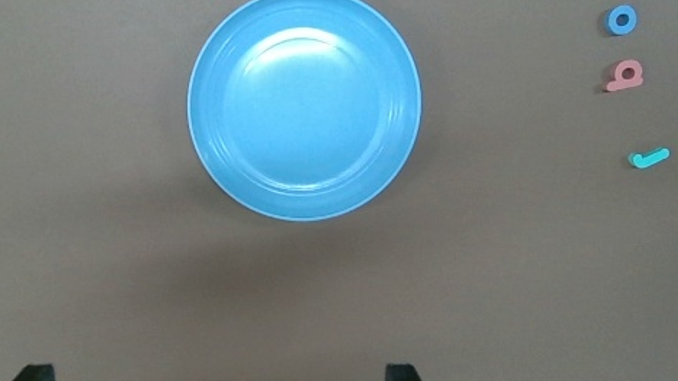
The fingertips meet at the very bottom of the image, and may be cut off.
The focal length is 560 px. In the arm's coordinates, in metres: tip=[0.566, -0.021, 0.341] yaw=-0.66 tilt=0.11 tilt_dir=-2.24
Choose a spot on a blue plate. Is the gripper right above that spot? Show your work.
Blue plate: at (306, 106)
Spot straight below the gripper: (245, 159)
Error right in the picture ≈ 0.055 m
Error up in the picture ≈ 0.045 m
Picture right, in the arm's axes = (cos(yaw), sin(yaw)) = (cos(-0.66), sin(-0.66)) = (0.790, -0.613)
Picture up, in the arm's axes = (-sin(yaw), cos(yaw)) = (0.613, 0.790)
Move = error right × picture right + error up × picture up = 0.055 × (0.790, -0.613) + 0.045 × (0.613, 0.790) = (0.071, 0.002) m
Goal = tip + move = (0.566, -0.021) + (0.071, 0.002) = (0.637, -0.019) m
Length of the move = √(0.071² + 0.002²) = 0.071 m
Lined up (within 0.02 m)? 0.071 ≥ 0.02, so no
